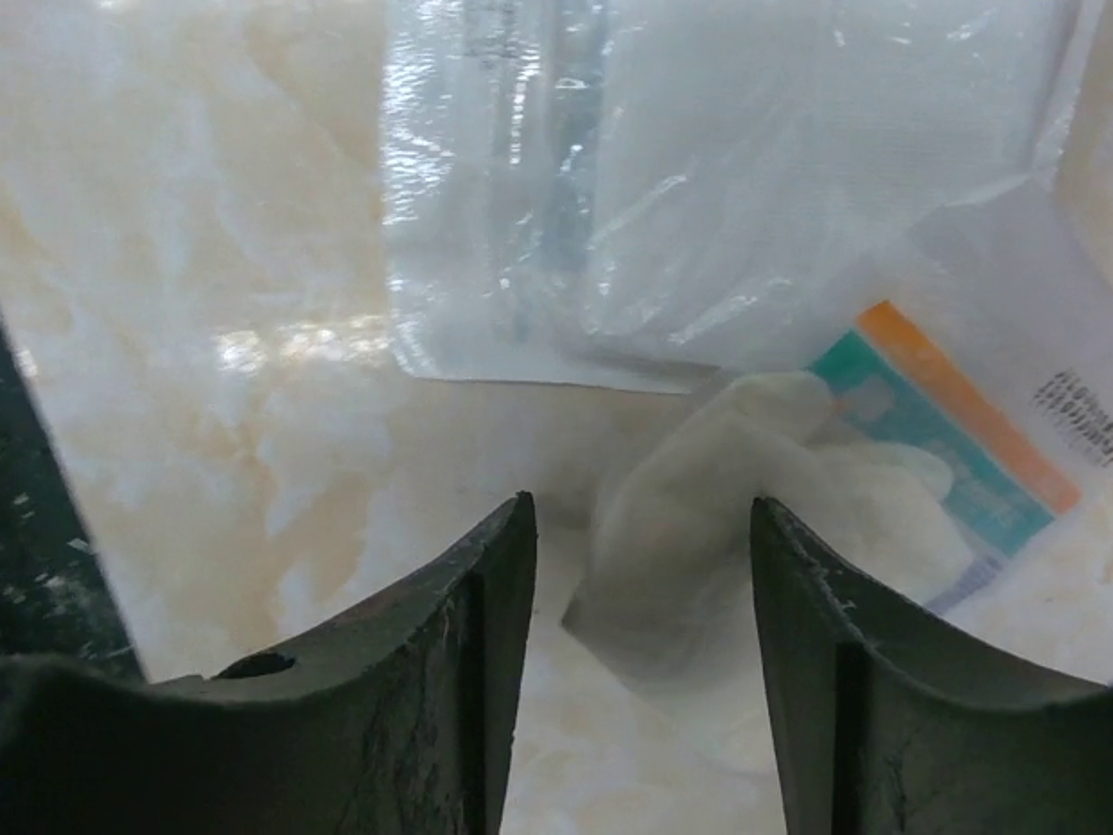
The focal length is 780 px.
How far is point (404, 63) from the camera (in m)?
0.121
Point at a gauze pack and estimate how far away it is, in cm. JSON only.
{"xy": [670, 135], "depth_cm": 12.9}
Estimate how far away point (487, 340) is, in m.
0.139
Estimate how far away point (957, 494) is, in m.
0.153
